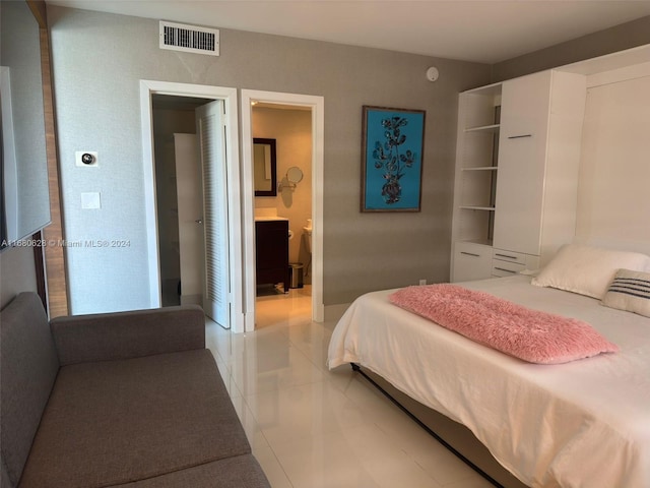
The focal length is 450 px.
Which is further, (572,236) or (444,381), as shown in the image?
(572,236)

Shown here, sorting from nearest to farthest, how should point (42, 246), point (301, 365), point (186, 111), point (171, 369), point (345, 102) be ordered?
point (171, 369)
point (42, 246)
point (301, 365)
point (345, 102)
point (186, 111)

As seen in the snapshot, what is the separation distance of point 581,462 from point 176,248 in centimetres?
495

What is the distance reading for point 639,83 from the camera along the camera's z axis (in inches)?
132

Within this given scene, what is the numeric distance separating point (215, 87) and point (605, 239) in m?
3.44

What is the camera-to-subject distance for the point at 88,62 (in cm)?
328

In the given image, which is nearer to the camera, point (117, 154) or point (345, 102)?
point (117, 154)

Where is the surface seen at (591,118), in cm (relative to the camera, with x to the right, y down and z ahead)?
(223, -105, 373)

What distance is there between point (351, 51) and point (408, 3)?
109 cm

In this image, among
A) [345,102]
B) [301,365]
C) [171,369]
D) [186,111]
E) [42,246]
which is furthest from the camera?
[186,111]

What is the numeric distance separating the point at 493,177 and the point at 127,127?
11.8 feet

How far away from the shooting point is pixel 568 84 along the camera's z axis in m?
3.66

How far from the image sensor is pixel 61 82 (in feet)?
10.5

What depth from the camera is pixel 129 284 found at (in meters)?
3.57

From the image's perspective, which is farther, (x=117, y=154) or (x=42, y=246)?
(x=117, y=154)

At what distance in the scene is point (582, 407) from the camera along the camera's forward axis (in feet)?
5.07

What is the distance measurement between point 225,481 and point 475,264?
146 inches

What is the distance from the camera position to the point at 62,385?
1927 mm

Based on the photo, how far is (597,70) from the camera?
3582 millimetres

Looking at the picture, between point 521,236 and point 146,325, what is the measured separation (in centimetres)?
315

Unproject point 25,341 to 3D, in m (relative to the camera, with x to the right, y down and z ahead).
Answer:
(-1.11, 0.36, 1.66)

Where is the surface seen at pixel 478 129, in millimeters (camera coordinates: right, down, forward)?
(1548, -1149, 4488)

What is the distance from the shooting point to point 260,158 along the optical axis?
575cm
